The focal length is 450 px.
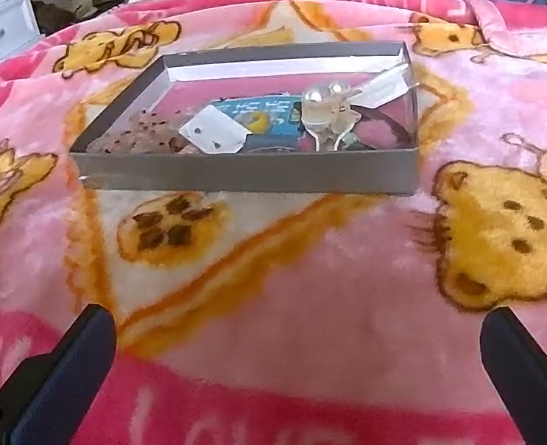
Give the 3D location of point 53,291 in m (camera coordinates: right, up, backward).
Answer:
(-0.159, -0.052, -0.297)

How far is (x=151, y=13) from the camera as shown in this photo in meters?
0.802

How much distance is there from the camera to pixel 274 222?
323mm

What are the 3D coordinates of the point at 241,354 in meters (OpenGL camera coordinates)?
(-0.018, -0.072, -0.240)

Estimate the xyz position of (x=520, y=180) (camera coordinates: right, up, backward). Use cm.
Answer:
(18.8, 3.0, -30.8)

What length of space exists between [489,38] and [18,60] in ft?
2.387

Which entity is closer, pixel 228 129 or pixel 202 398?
pixel 202 398

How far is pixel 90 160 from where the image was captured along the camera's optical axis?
0.374 m

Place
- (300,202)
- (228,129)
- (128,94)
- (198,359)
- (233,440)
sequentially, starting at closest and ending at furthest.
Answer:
(233,440)
(198,359)
(300,202)
(228,129)
(128,94)

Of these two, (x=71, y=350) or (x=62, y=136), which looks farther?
(x=62, y=136)

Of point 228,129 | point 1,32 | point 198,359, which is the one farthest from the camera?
point 1,32

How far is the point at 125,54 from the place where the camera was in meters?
0.696

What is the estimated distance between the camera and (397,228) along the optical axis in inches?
11.85

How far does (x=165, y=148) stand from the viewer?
0.372 meters

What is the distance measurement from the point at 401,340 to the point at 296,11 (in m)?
0.585

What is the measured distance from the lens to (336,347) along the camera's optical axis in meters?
0.233

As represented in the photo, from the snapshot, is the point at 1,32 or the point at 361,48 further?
the point at 1,32

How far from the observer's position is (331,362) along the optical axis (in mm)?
227

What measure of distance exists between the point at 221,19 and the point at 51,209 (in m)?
0.481

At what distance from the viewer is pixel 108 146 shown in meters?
0.393

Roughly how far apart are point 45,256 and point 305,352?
223 millimetres

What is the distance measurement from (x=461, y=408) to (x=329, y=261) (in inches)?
4.95

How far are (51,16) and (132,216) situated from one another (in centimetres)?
167.5
